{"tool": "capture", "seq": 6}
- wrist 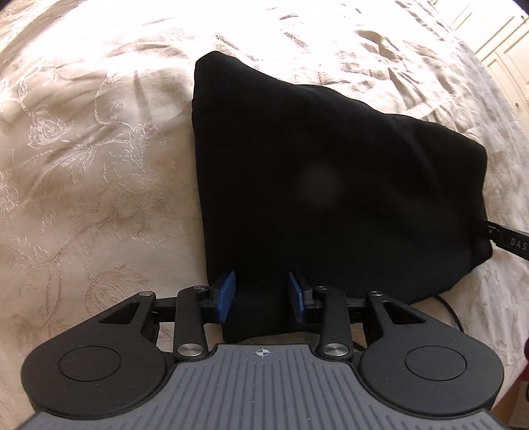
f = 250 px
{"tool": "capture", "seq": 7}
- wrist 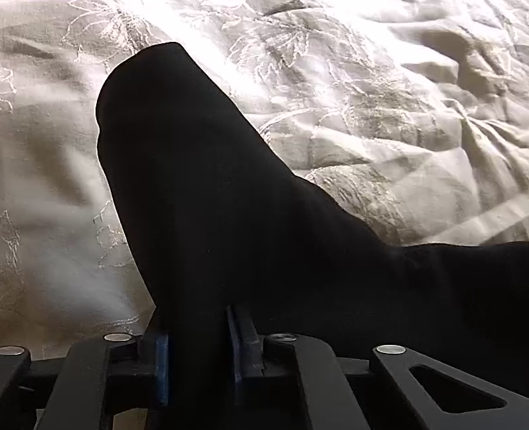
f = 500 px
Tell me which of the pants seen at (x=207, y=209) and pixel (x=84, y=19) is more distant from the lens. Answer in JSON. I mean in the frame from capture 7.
{"answer": "pixel (x=84, y=19)"}
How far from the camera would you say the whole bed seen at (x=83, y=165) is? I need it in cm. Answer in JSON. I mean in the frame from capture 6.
{"answer_cm": 14.7}
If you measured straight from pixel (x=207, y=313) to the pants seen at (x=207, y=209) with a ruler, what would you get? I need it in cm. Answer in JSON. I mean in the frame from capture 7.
{"answer_cm": 3.1}
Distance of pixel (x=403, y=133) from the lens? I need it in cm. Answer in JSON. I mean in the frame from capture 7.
{"answer_cm": 29.2}
